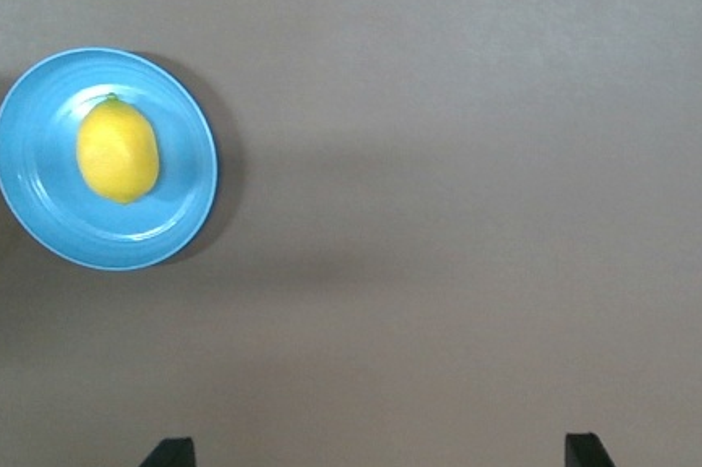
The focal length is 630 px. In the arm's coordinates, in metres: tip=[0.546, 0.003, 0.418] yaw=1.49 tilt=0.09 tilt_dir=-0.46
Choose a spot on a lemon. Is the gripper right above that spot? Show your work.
Lemon: at (119, 162)
Spot straight below the gripper: (423, 187)
Gap right in the image ≈ -0.247 m
Gap up in the image ≈ 0.031 m
Image right, in the arm's axes = (cos(yaw), sin(yaw)) = (cos(1.49), sin(1.49)) = (0.081, 0.997)
Image up, in the arm's axes = (-sin(yaw), cos(yaw)) = (-0.997, 0.081)
Move = gap right × image right + gap up × image up = -0.247 × (0.081, 0.997) + 0.031 × (-0.997, 0.081) = (-0.051, -0.244) m
Goal = tip + move = (0.546, 0.003) + (-0.051, -0.244) = (0.495, -0.241) m
Length of the move = √((-0.051)² + (-0.244)²) = 0.249 m
Lined up (within 0.02 m)? 0.249 ≥ 0.02, so no
